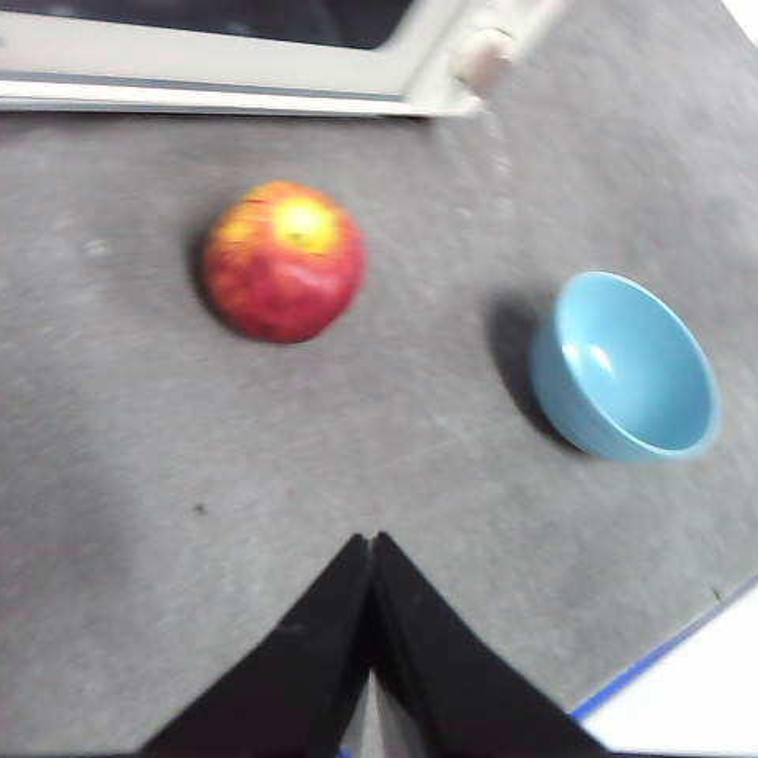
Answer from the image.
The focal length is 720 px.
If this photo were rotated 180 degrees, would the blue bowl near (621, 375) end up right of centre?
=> no
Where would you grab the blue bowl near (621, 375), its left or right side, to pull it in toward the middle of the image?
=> left
